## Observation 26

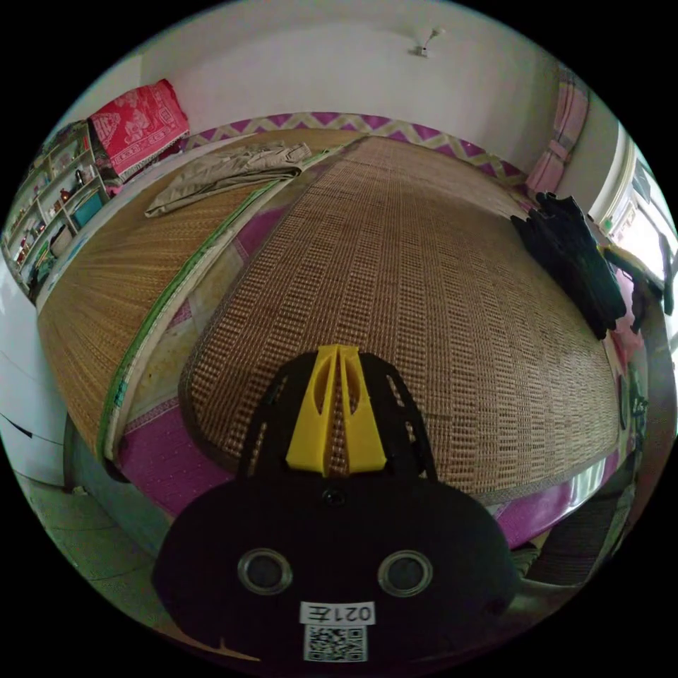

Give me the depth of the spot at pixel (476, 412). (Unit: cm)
19.9
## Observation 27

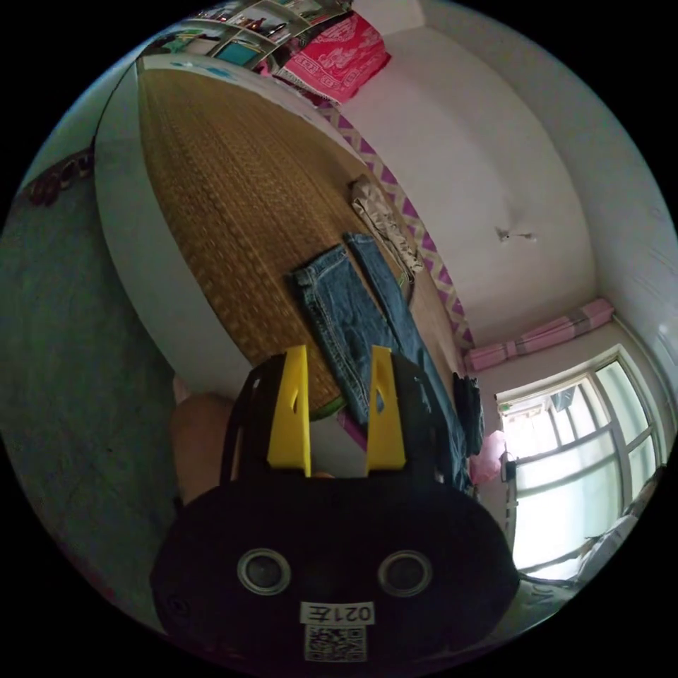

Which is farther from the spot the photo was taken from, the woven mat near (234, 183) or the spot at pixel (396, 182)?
spot at pixel (396, 182)
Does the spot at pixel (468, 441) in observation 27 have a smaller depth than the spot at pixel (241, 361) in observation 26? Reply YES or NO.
NO
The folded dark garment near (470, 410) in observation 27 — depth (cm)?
100.4
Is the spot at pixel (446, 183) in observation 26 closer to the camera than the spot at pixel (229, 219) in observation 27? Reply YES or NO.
NO
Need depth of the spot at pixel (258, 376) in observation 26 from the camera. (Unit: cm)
20.0
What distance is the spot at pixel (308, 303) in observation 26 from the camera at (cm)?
24.9
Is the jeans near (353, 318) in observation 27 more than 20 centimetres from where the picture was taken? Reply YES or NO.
YES
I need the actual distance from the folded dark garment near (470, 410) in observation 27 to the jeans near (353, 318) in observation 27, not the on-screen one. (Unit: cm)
107.5
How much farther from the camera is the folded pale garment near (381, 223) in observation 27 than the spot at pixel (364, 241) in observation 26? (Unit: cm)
30.1
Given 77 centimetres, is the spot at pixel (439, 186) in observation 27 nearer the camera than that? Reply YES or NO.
NO
